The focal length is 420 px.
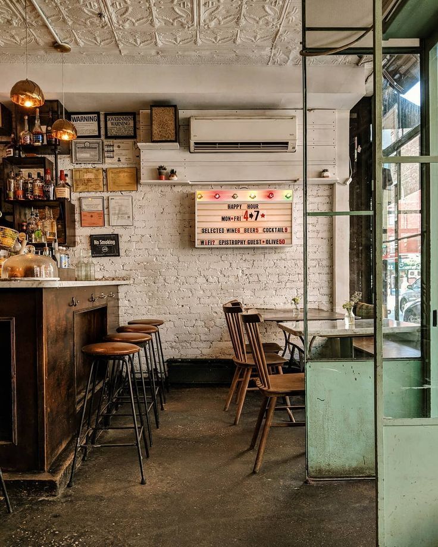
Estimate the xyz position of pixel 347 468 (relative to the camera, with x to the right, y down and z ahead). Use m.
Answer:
(0.75, 1.15, 2.46)

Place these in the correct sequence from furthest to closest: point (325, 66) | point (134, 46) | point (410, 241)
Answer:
1. point (134, 46)
2. point (325, 66)
3. point (410, 241)

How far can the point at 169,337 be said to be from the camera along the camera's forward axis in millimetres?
5012

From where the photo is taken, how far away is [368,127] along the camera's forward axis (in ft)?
16.0

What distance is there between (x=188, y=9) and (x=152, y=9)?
1.05 ft

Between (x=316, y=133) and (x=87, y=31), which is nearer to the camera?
(x=87, y=31)

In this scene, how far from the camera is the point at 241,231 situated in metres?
4.90

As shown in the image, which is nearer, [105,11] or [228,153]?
[105,11]

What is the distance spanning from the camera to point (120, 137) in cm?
502

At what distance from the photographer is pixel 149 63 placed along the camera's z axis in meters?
4.56

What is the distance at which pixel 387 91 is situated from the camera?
63.2 inches

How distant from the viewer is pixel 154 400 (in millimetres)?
3301

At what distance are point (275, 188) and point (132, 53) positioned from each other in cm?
214

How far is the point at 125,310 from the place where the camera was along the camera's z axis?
5020 millimetres

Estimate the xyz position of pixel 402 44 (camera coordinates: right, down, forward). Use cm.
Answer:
(73, -92, 168)

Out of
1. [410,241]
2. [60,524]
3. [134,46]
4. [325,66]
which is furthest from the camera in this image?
[134,46]

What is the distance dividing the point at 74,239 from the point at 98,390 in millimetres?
2100

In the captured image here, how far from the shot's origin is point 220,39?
416cm

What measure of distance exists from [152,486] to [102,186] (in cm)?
359

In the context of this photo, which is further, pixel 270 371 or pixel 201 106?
pixel 201 106

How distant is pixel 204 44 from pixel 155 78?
0.66 m

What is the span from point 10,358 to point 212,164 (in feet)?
10.9

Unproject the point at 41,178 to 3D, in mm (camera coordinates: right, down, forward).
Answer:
(-2035, -1091, 4816)
